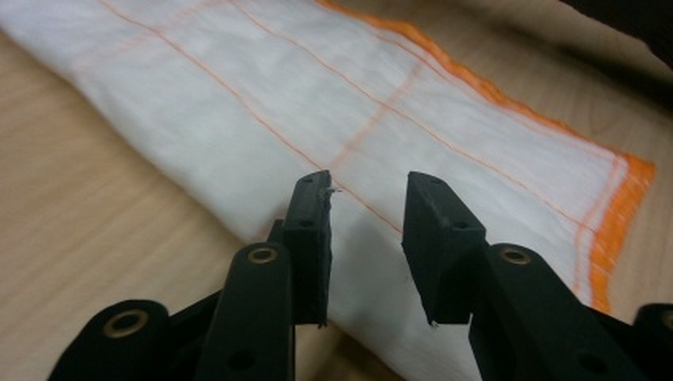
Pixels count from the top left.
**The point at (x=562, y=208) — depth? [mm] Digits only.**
136

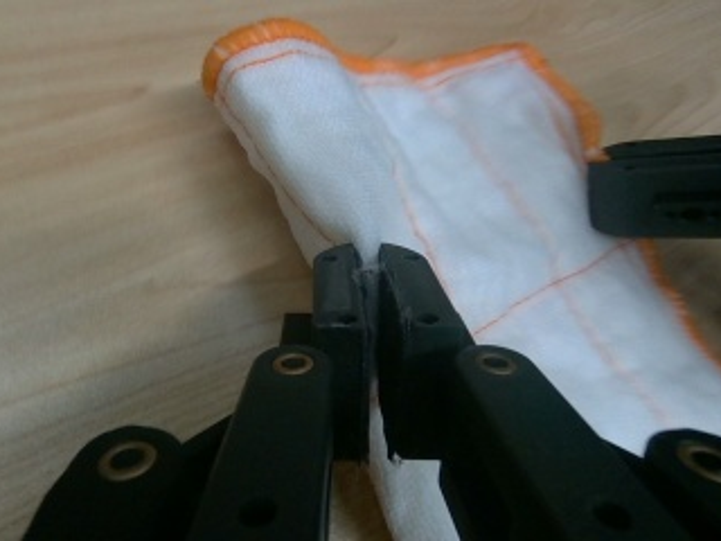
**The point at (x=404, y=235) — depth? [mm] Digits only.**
122

